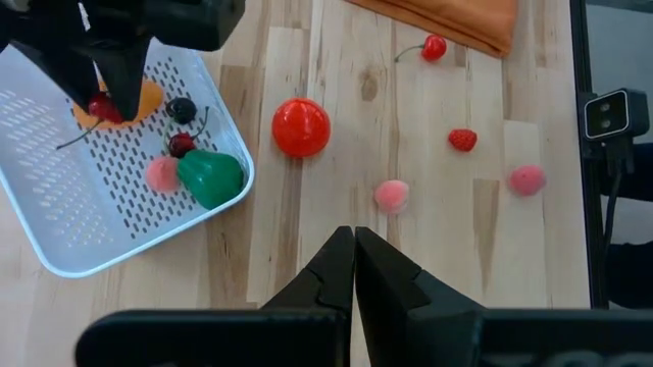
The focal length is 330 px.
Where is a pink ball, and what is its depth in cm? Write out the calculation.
Pixel: (526, 181)
Endpoints: (527, 165), (527, 196)
Size in the image = 196 - 165 = 31 px
True size: about 3.2 cm
Distance from the camera = focal length * true size / size in the image = 330 * 3.2 / 31 = 34.1 cm
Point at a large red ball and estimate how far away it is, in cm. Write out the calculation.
Pixel: (300, 120)
Endpoints: (301, 98), (301, 157)
Size in the image = 157 - 98 = 59 px
True size: about 5.3 cm
Distance from the camera = focal length * true size / size in the image = 330 * 5.3 / 59 = 29.6 cm
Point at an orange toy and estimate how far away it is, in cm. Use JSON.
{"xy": [150, 90], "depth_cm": 29.9}
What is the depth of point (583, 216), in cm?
36.7
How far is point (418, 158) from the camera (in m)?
0.348
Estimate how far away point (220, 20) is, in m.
0.175
